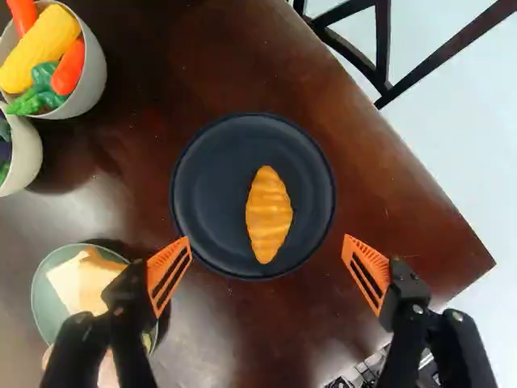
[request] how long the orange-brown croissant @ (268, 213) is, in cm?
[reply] I make the orange-brown croissant @ (268, 213) about 14.2 centimeters.
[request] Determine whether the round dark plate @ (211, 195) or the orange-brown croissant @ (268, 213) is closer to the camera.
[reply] The orange-brown croissant is closer.
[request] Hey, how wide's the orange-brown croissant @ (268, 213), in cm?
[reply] Something like 6.9 centimeters.
